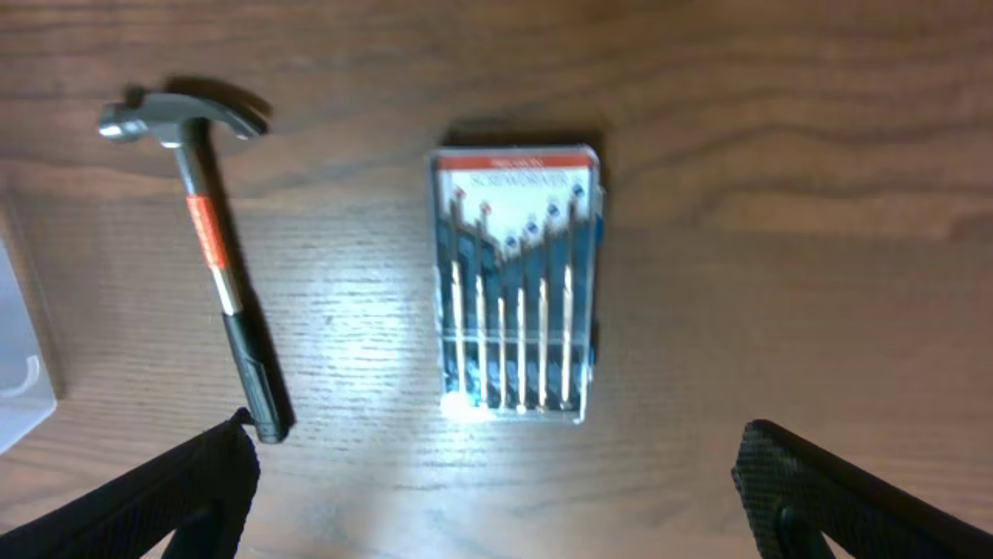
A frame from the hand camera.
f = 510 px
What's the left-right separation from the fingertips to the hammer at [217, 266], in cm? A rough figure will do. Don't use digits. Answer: Thirteen centimetres left.
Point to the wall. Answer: Not in this picture.
